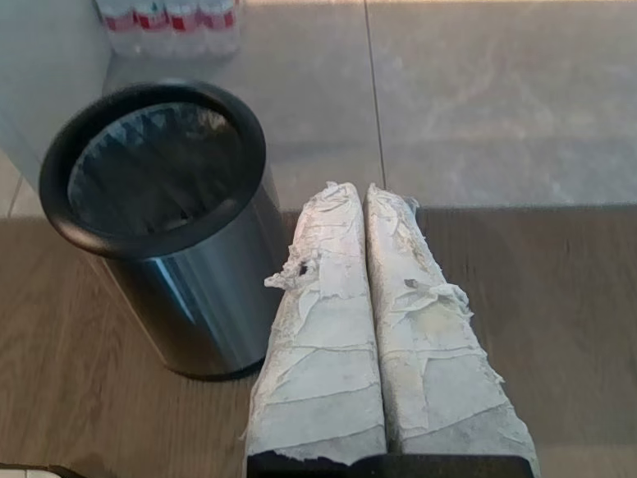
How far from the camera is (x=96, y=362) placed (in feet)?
2.375

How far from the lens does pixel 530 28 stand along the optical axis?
1077mm

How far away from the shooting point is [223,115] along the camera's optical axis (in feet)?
1.728

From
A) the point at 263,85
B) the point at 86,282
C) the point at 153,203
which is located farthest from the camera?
the point at 263,85

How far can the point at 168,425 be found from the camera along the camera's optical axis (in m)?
0.679

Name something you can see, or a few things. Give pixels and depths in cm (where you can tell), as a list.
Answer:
- see-through crinkly trash bag (156, 163)
- bin (197, 299): 52.0 cm

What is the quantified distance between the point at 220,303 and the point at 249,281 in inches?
1.45

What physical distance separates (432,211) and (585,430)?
372 mm

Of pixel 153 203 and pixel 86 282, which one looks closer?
pixel 153 203

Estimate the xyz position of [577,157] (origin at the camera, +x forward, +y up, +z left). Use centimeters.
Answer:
(90.3, 13.9, -44.2)

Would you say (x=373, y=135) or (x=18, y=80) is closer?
(x=18, y=80)

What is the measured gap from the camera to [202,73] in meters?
1.016

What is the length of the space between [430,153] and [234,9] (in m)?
0.445

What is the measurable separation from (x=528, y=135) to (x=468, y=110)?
0.113 meters

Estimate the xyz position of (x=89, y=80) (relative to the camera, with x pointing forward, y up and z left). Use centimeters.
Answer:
(92.8, 27.9, 40.5)

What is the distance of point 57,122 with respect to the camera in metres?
0.813

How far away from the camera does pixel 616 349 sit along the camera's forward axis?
0.733 metres

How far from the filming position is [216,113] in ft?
1.755
